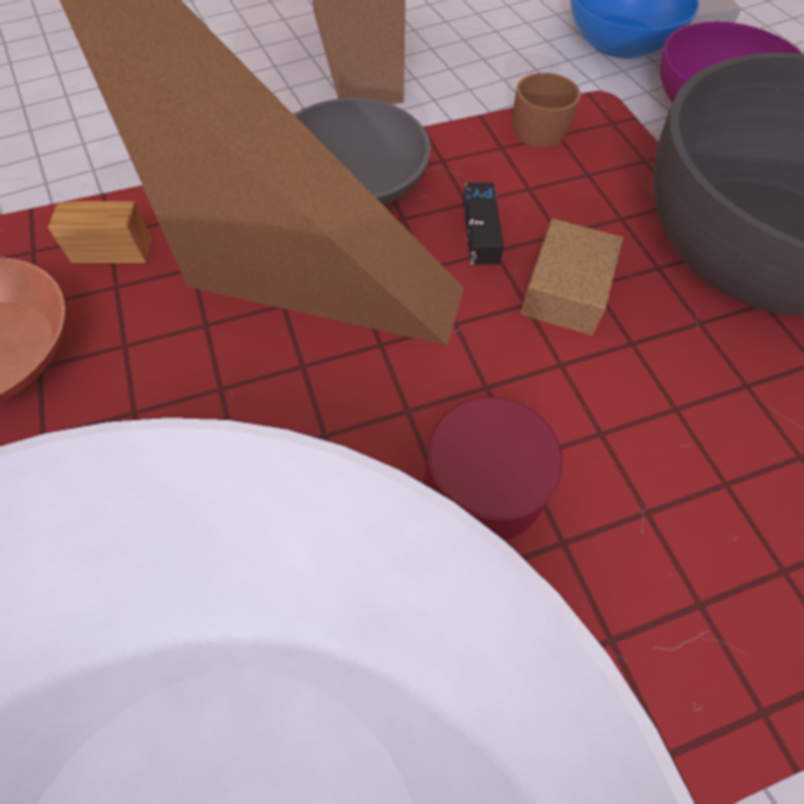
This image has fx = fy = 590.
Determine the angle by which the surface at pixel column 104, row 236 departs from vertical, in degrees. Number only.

0

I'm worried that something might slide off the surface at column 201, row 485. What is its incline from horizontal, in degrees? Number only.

69

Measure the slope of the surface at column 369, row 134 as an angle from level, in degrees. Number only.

40

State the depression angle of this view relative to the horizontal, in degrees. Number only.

60

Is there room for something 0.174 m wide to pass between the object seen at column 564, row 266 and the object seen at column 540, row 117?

No

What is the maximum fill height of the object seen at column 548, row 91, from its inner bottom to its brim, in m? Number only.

0.021

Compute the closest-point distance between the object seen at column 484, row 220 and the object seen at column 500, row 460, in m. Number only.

0.109

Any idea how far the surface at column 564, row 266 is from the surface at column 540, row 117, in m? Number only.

0.131

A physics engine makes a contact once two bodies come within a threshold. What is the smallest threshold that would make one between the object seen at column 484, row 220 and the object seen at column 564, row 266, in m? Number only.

0.020

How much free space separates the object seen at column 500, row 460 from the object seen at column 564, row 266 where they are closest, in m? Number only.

0.076

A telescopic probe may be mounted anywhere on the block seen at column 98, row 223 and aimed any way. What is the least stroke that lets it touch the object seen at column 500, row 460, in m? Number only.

0.206

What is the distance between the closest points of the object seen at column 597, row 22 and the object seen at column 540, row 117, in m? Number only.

0.072

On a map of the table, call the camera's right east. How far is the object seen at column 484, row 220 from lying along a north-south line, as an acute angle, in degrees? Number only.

3

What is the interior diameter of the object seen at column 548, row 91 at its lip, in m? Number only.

0.038

